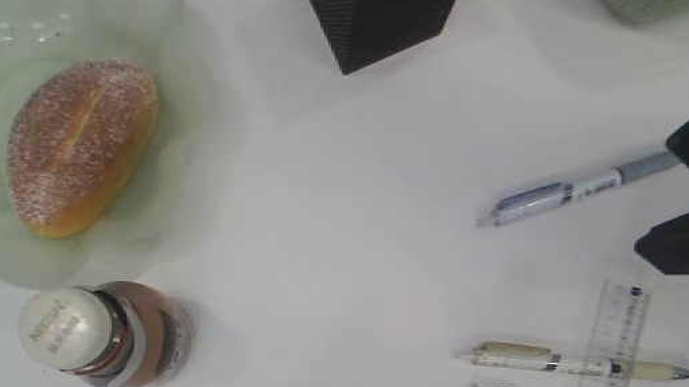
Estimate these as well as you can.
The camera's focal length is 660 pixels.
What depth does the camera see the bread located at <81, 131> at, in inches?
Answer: It's roughly 14.4 in from the lens.
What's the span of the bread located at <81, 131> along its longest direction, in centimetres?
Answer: 11.1 cm end to end.
